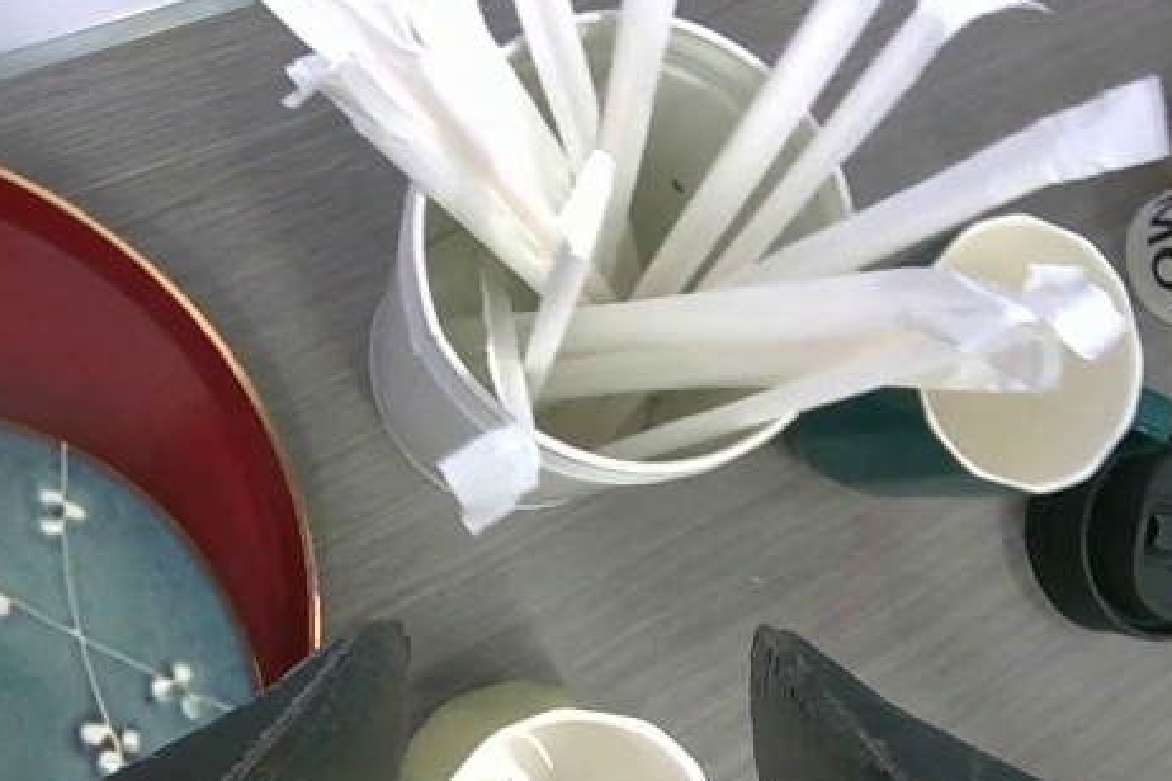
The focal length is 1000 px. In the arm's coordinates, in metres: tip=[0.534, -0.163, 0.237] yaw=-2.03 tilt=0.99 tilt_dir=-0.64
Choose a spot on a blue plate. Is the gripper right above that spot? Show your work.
Blue plate: pixel (6, 630)
Going straight down, the gripper lands at: (423, 622)
Error right in the image ~ -0.130 m
Error up in the image ~ -0.002 m
Image right, in the arm's axes = (cos(yaw), sin(yaw)) = (cos(-2.03), sin(-2.03)) = (-0.443, -0.896)
Image up, in the arm's axes = (-sin(yaw), cos(yaw)) = (0.896, -0.443)
Move = error right * image right + error up * image up = -0.130 * (-0.443, -0.896) + (-0.002) * (0.896, -0.443) = (0.056, 0.117) m
New position = tip + move = (0.534, -0.163) + (0.056, 0.117) = (0.590, -0.046) m
Length of the move = sqrt(0.056**2 + 0.117**2) = 0.130 m
Lined up (within 0.02 m)? 0.130 >= 0.02, so no
